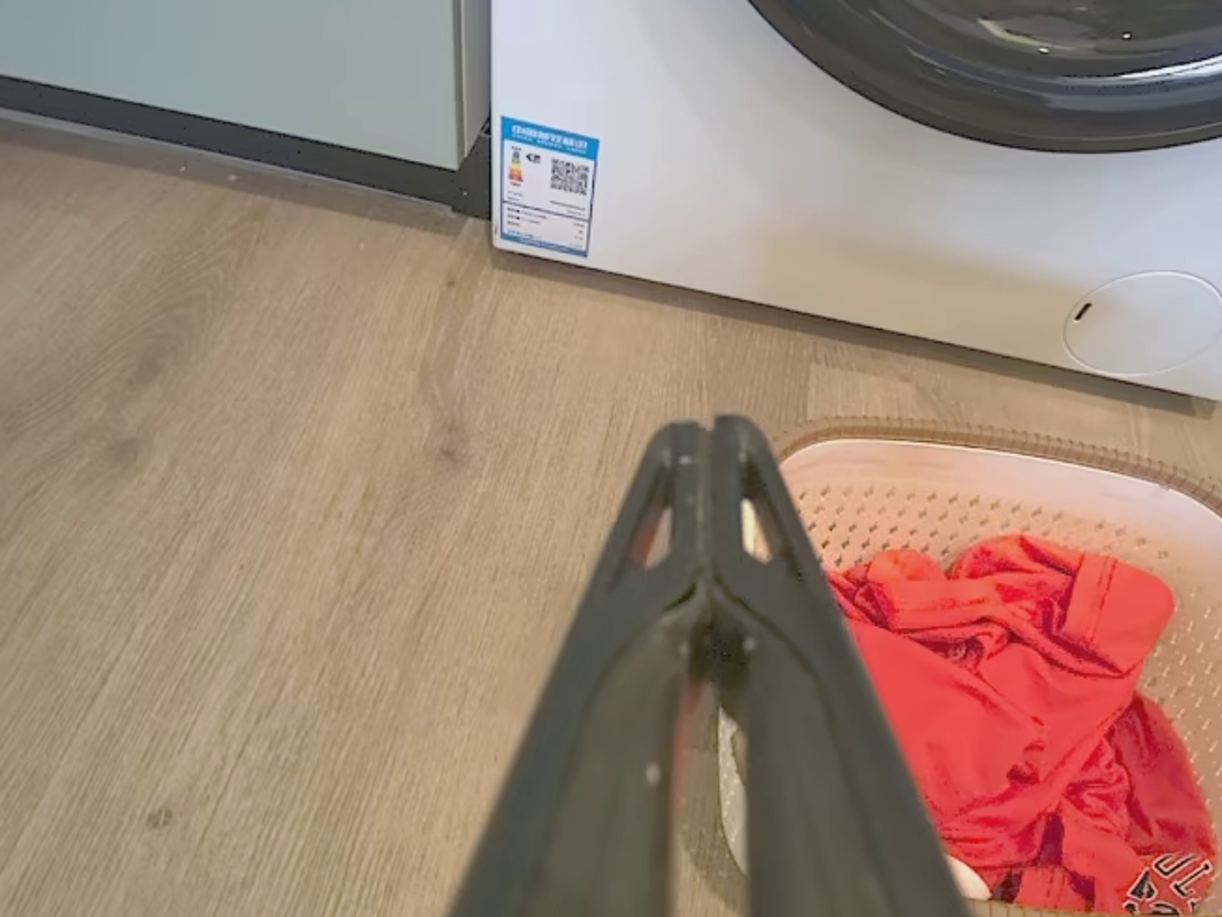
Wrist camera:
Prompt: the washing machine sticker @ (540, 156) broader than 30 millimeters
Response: Yes

